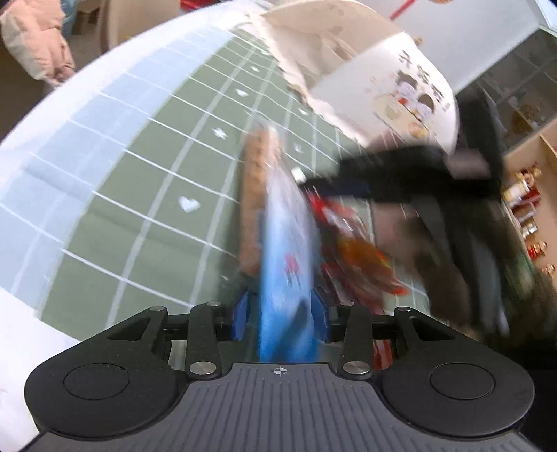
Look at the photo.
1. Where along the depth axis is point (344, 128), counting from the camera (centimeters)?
42.6 centimetres.
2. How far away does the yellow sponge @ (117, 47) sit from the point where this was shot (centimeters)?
Not in this picture.
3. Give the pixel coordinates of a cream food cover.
(368, 69)
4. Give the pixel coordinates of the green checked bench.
(114, 195)
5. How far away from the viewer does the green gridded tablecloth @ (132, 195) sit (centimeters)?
16.9 centimetres.
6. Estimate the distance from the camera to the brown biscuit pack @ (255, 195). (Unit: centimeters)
20.4 centimetres.
